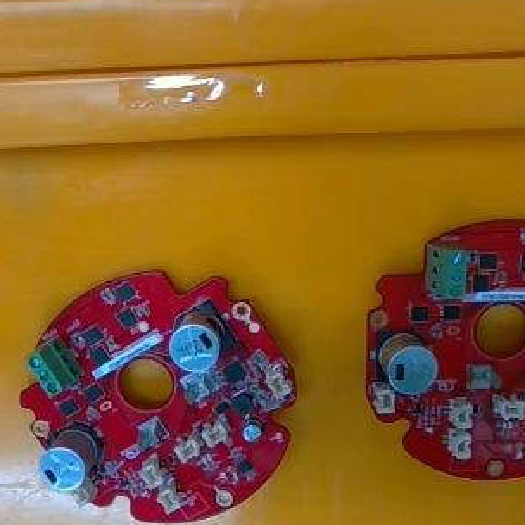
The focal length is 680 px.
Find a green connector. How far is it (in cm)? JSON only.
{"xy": [52, 368], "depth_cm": 22.2}
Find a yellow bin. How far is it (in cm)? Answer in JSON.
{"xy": [301, 19], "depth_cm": 14.0}
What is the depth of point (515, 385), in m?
0.23
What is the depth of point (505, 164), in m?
0.22
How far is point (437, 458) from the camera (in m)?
0.23
